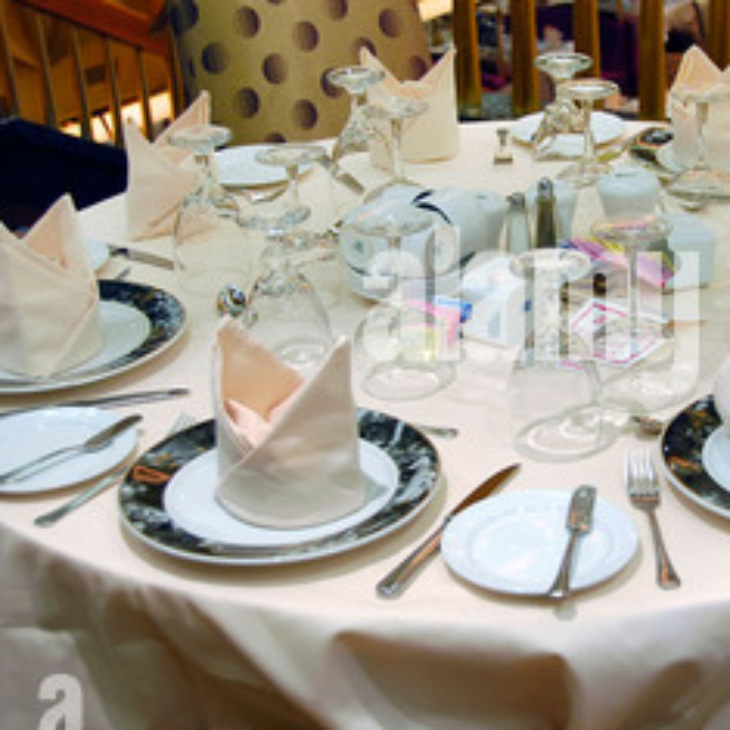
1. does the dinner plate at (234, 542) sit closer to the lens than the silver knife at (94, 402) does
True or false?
true
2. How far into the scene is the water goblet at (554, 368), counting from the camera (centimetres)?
197.9 cm
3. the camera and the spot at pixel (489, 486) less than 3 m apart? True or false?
true
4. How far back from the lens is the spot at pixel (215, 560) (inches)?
70.5 in
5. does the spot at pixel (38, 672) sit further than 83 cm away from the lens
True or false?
true
